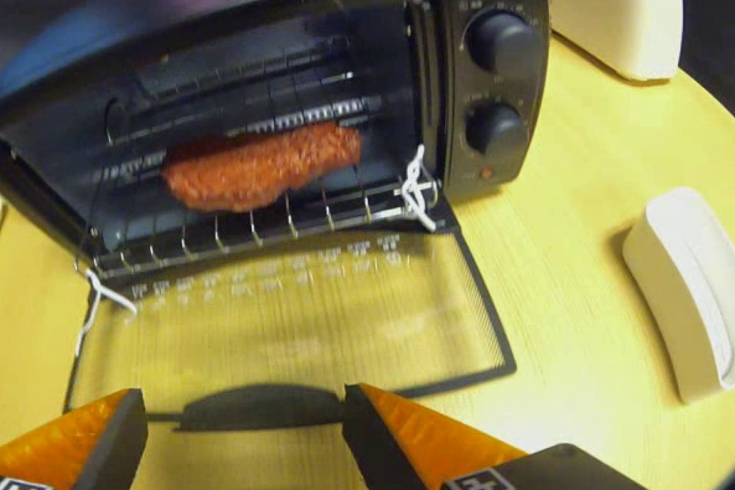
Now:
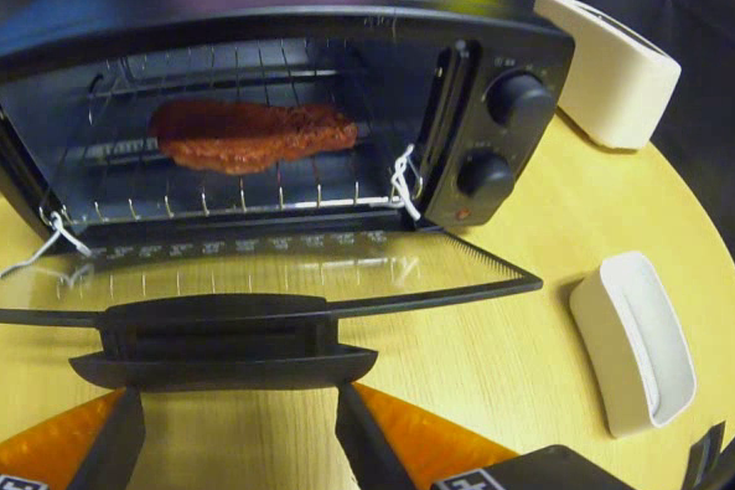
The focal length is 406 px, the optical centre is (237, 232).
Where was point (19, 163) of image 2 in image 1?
[43, 196]
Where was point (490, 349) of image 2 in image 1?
[539, 317]
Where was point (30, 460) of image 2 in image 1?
on the gripper
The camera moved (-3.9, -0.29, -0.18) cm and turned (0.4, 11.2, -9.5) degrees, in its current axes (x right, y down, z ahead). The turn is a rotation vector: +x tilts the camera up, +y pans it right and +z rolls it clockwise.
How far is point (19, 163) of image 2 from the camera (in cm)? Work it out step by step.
Match in image 1: (43, 196)
Lens distortion: too large to triangulate
Estimated depth ~ 23.5 cm
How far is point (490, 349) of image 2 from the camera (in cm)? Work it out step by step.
Match in image 1: (539, 317)
Lens distortion: too large to triangulate
Estimated depth ~ 22.5 cm
